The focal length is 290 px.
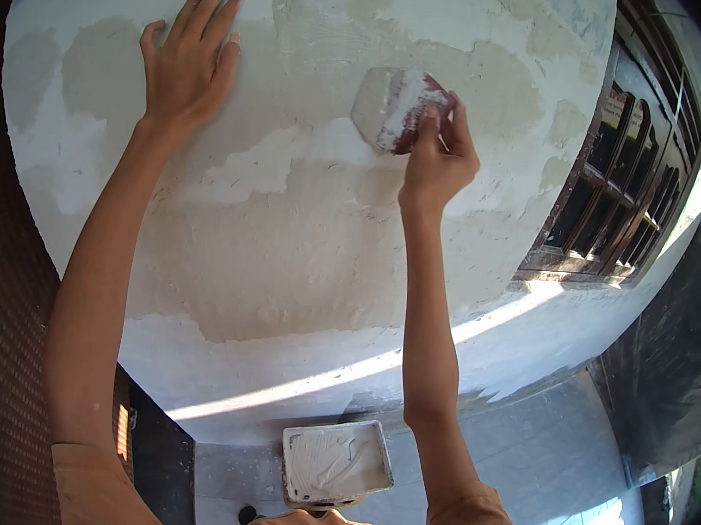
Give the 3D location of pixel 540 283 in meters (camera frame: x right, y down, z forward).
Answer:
(0.488, 0.051, 0.610)

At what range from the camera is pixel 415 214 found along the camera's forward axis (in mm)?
268

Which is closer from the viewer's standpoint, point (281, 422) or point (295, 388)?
point (295, 388)

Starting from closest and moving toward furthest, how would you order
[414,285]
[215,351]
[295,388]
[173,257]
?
[414,285] → [173,257] → [215,351] → [295,388]

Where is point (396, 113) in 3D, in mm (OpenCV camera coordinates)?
(50, -160, 272)

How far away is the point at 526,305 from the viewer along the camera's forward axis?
625 millimetres

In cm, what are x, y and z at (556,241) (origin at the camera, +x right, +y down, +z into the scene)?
(50.8, -5.6, 56.3)

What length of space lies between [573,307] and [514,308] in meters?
0.372

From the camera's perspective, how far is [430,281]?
0.281 metres

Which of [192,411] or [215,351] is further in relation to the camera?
[192,411]

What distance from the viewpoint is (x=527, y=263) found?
0.571 meters

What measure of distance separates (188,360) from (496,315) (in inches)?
29.31

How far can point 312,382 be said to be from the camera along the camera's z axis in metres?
0.709

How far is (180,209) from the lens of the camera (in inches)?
12.30

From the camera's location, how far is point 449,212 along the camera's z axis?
1.316ft

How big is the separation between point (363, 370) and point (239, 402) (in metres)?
0.410

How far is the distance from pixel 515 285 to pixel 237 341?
0.626 meters

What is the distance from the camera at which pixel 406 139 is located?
287 millimetres

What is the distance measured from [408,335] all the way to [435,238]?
0.381ft

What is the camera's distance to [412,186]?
263 mm

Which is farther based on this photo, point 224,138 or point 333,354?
point 333,354

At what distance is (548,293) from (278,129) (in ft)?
2.398

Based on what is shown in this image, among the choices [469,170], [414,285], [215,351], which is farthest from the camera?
[215,351]
